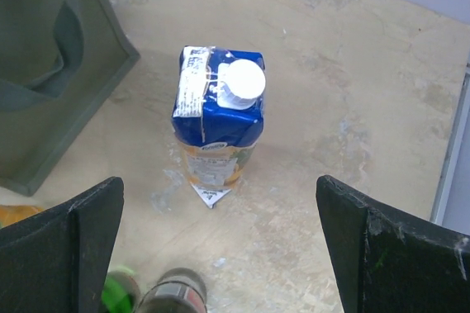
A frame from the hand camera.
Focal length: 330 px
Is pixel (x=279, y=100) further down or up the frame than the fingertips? Up.
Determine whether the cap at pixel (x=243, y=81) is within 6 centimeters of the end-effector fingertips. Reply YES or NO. NO.
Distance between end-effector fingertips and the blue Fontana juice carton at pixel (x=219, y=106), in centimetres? About 8.2 centimeters.
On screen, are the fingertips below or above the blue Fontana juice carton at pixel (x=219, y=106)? Below.
